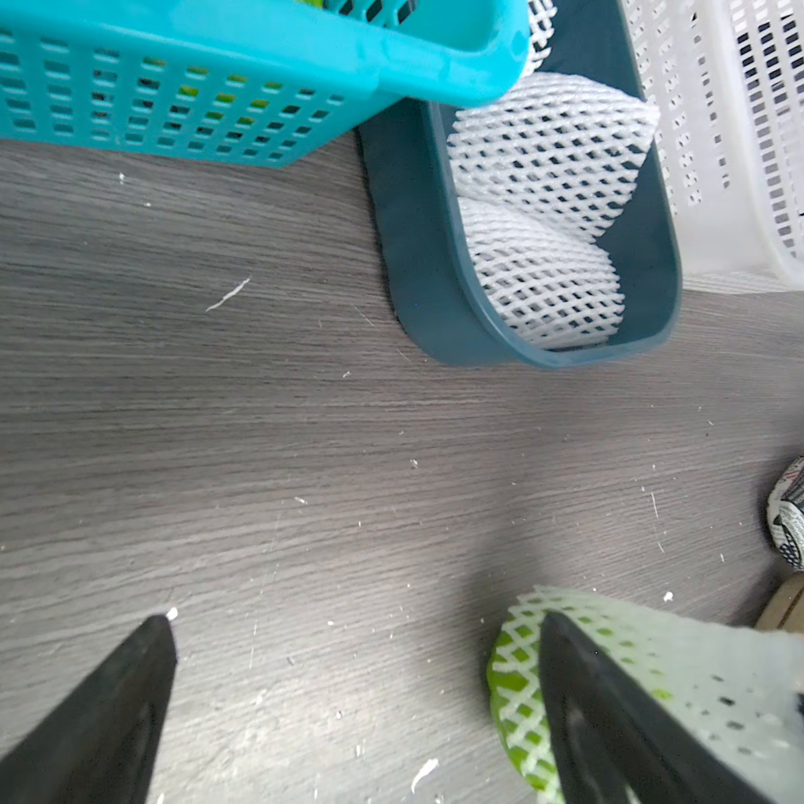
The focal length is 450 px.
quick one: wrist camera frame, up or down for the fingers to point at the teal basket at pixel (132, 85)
up

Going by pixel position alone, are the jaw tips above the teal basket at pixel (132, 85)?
no

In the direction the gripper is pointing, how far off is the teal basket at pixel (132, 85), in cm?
8.2 centimeters

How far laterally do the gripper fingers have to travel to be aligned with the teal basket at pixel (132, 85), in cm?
5.9 centimeters left

